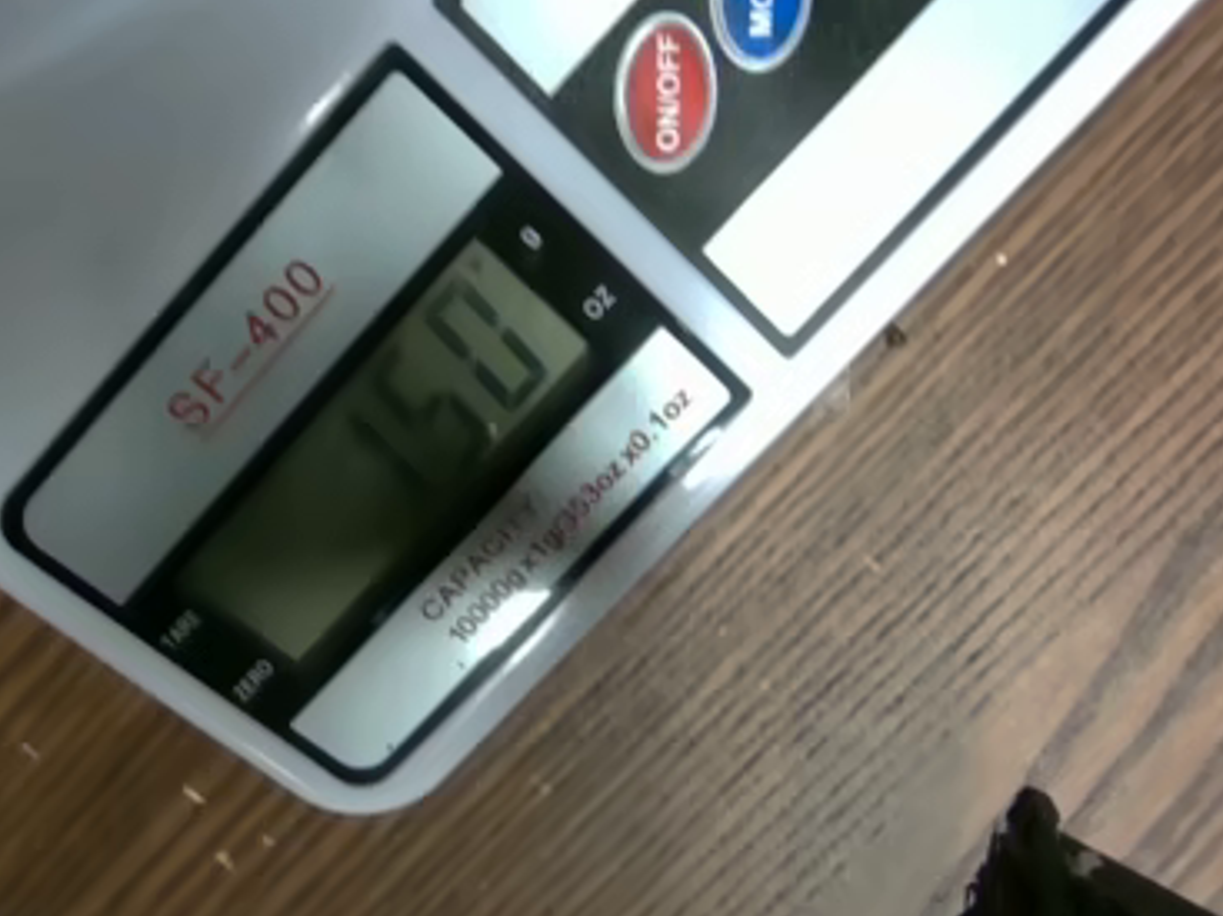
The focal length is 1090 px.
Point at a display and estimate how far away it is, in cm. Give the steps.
Position in the image: (398, 451)
Opposite edges: (247, 625), (535, 297)
Size in pixels = sqrt((535 - 247)^2 + (625 - 297)^2) = 436 px
Physical size ≈ 5.0 cm
Depth = focal length * physical size / size in pixels = 1090 * 5.0 / 436 = 12.5 cm
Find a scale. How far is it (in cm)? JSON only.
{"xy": [301, 241], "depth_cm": 11.4}
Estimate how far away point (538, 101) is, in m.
0.11
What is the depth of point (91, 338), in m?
0.12
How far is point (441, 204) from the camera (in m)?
0.12
